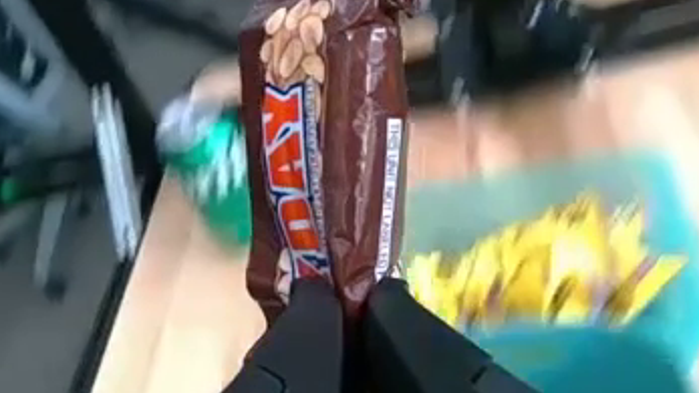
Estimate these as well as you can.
Estimate depth: the point at (33, 341). (in meters)
=> 1.79 metres
Which is farther away in this picture, the point at (99, 119) or the brown bar at (341, 156)?
=> the point at (99, 119)
Distance of the point at (41, 313) from camera < 1.2 metres? Reply YES or NO.
=> NO
What's the camera's distance to the point at (67, 242)? (in meters)
=> 2.07 metres
